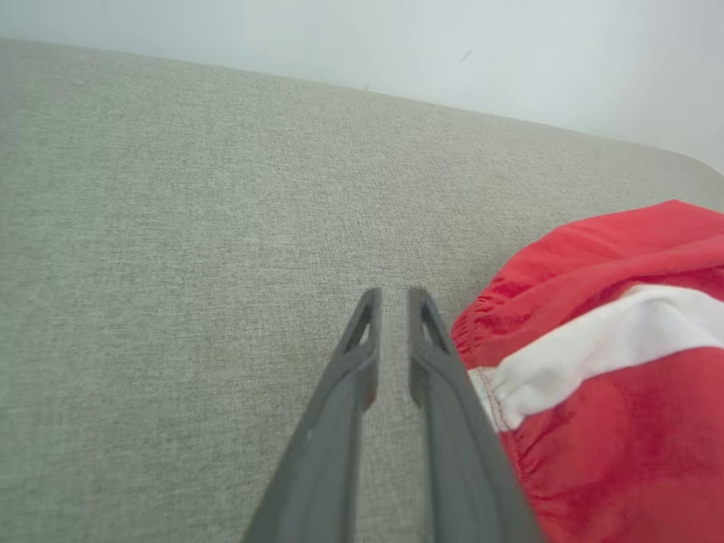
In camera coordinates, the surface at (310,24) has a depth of 15.6 in.
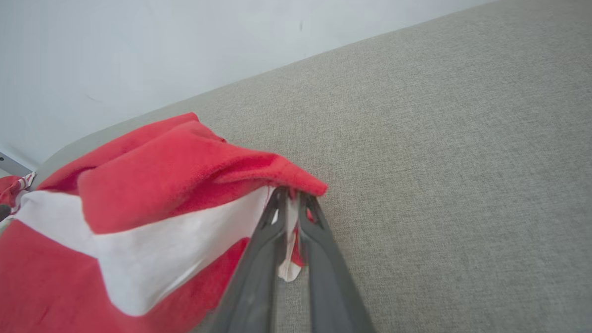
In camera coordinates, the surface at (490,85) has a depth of 7.2 in.
